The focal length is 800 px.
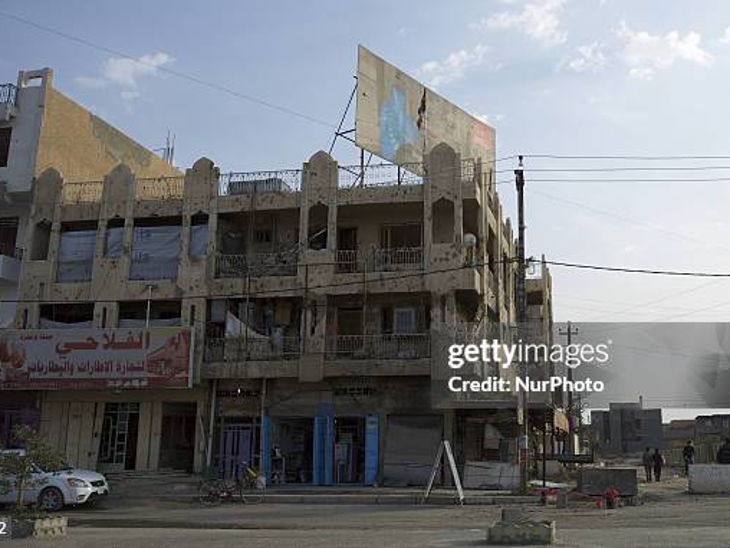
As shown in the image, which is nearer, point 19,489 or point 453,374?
point 19,489

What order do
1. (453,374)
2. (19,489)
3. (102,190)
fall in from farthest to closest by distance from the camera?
(102,190) → (453,374) → (19,489)

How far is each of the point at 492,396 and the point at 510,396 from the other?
623 millimetres

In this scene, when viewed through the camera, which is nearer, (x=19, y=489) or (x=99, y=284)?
(x=19, y=489)

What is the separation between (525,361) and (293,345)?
935 centimetres

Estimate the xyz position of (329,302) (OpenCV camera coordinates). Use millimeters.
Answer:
(-1343, 1097, 30545)

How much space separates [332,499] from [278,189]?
13.1 m

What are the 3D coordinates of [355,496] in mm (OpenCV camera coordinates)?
(-275, 6568, 23608)

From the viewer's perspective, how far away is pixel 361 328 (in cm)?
3069

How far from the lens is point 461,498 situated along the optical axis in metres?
21.8

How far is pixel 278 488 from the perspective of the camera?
26.9 metres

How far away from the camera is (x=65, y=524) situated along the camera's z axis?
1445 cm

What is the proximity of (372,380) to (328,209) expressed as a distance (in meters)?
6.76

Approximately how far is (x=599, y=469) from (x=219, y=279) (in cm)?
1558

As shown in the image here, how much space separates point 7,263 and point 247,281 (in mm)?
10146

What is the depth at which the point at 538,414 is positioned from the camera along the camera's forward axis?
3337 cm

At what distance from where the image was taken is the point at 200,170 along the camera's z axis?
32.2 m

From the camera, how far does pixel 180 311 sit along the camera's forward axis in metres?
31.8

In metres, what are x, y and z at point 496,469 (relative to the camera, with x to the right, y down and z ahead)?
(4.30, 6.39, 26.24)

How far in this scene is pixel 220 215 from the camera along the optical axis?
31584 mm

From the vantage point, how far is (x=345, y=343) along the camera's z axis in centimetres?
2954

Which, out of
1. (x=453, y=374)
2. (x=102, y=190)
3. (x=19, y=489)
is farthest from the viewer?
(x=102, y=190)

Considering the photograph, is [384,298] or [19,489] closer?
[19,489]
